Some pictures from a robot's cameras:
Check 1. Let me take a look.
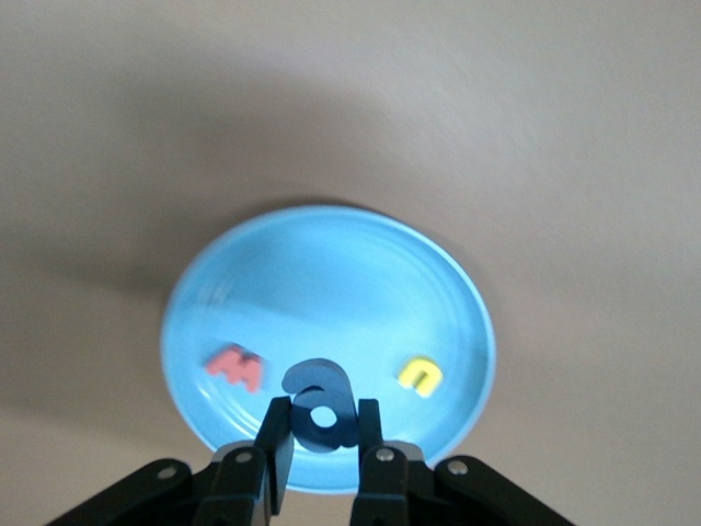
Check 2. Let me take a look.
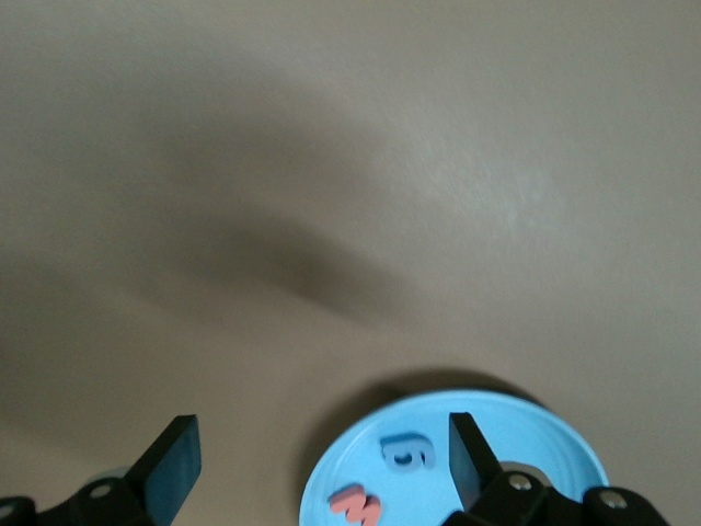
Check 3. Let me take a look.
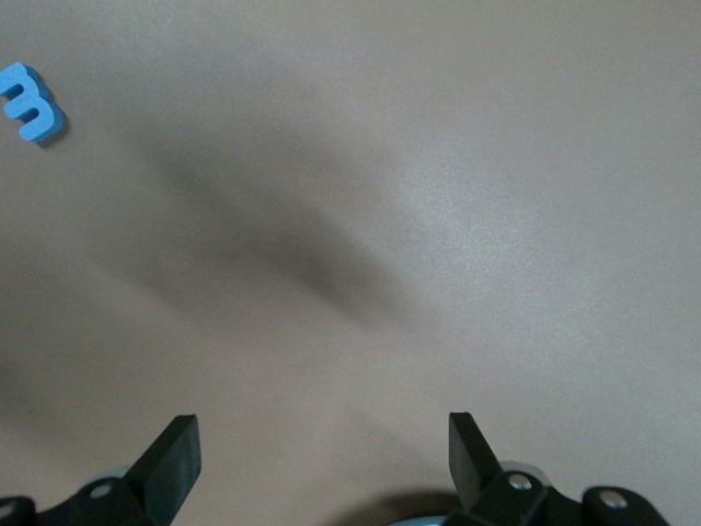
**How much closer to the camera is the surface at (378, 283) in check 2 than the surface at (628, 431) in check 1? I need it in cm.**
4.8 cm

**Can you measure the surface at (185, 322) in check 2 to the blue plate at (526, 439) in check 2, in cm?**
Approximately 22.7 cm

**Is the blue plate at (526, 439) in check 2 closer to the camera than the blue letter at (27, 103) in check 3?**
Nope

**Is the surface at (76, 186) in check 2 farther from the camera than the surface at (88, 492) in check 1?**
Nope

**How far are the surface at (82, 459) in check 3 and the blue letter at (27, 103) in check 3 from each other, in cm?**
Approximately 22.1 cm

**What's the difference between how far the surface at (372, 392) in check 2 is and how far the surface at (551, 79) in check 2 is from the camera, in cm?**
Approximately 4.8 cm

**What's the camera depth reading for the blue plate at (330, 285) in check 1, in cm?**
Approximately 25.6 cm

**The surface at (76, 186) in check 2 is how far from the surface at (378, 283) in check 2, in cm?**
Approximately 18.2 cm

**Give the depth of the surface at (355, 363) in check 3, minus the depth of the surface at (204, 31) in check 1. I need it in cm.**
4.7 cm

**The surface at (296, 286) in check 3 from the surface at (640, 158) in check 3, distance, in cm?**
Approximately 20.9 cm

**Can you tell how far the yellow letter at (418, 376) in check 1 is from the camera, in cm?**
Approximately 27.4 cm

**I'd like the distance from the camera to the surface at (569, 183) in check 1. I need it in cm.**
Approximately 24.0 cm

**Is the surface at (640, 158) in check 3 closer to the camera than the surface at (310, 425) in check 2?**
Yep

